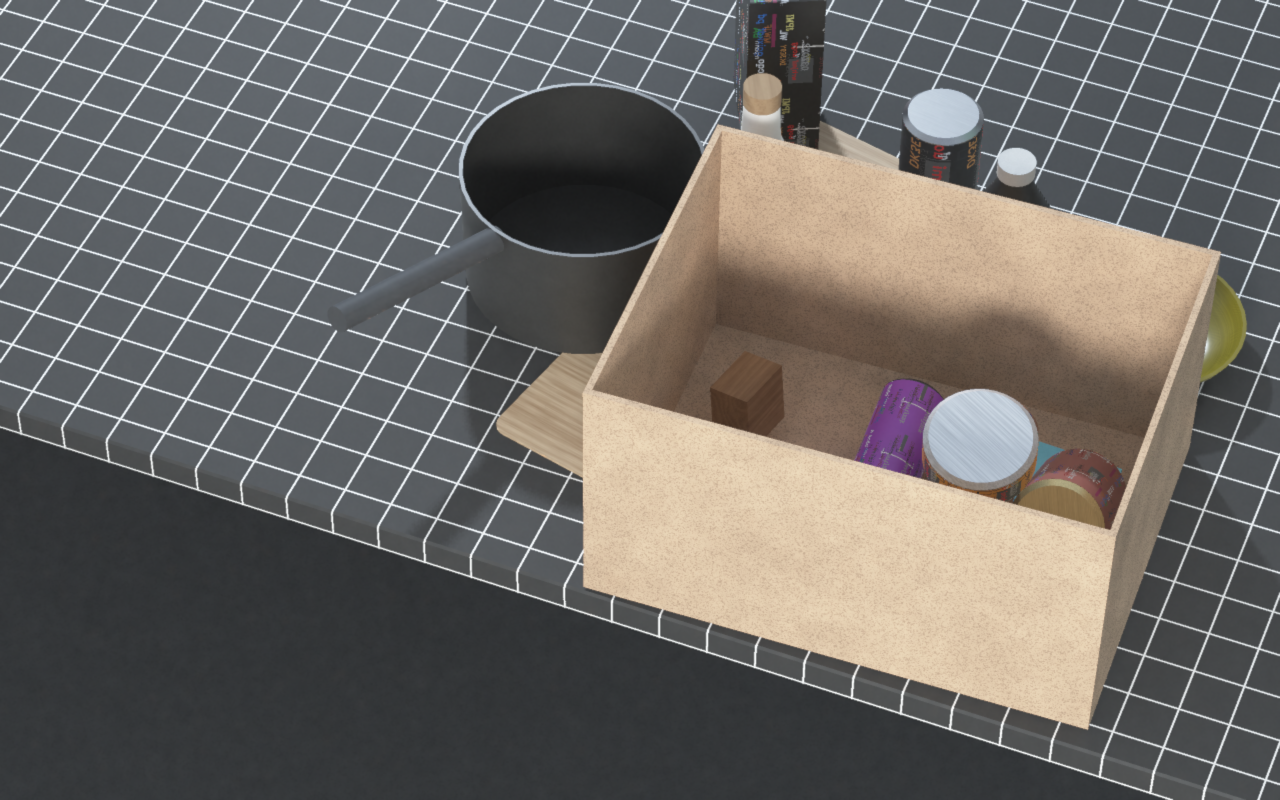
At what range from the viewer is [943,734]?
12.438 ft

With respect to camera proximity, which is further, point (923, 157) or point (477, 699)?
point (477, 699)

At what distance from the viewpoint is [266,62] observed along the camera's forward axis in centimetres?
348.6

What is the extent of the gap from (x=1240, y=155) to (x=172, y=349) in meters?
0.916

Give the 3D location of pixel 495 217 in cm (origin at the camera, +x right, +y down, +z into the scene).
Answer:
(-12.0, -15.2, 335.2)

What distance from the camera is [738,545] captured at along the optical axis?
9.805 feet

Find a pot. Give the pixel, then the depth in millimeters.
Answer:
(555, 214), 3355 millimeters

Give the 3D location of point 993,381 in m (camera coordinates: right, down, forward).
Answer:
(0.281, -0.015, 3.208)

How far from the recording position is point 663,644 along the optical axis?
3.862 m

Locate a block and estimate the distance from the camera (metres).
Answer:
(749,395), 3.115 metres

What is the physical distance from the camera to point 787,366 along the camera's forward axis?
3242 millimetres

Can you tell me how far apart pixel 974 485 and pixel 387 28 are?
829 millimetres

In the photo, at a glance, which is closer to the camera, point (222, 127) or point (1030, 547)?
point (1030, 547)

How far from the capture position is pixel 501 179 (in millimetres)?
3335

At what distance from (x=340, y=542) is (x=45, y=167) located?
675mm

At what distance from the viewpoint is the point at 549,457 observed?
3178 millimetres

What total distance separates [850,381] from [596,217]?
27.5cm

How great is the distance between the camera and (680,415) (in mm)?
2912

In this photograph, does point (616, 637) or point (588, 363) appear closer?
point (588, 363)
